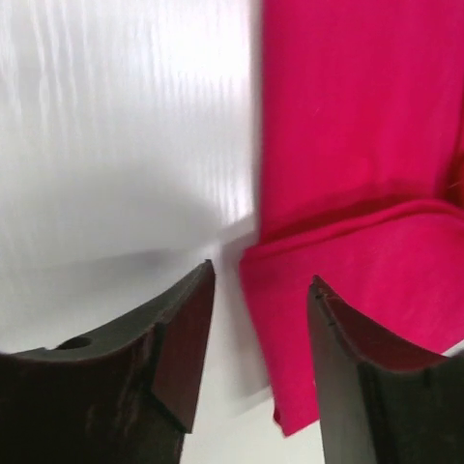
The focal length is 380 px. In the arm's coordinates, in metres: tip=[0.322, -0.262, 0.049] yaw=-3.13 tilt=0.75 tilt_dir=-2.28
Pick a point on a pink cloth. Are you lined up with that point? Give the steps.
Pink cloth: at (409, 108)
Where the gripper would land if it went straight down: (223, 259)
Gap right in the picture ≈ 0.104 m
Gap up in the picture ≈ 0.065 m
Picture right, in the arm's axes = (cos(yaw), sin(yaw)) = (cos(-3.13), sin(-3.13)) = (-1.000, -0.012)
Picture up, in the arm's axes = (-sin(yaw), cos(yaw)) = (0.012, -1.000)
Move = gap right × picture right + gap up × picture up = 0.104 × (-1.000, -0.012) + 0.065 × (0.012, -1.000) = (-0.103, -0.066) m
New position = tip + move = (0.322, -0.262) + (-0.103, -0.066) = (0.219, -0.328) m
Distance to move = √((-0.103)² + (-0.066)²) = 0.122 m
Lined up (within 0.02 m)? 0.122 ≥ 0.02, so no
